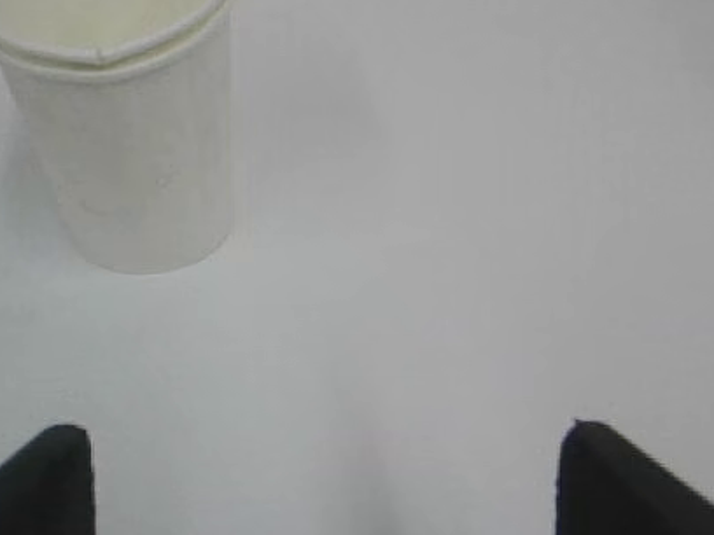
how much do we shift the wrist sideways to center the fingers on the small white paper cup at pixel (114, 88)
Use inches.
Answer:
left: 1.9 in
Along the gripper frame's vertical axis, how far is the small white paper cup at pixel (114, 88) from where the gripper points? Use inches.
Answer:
up: 1.5 in
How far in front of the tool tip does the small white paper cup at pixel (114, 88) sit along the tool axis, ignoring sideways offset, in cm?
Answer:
10.1 cm
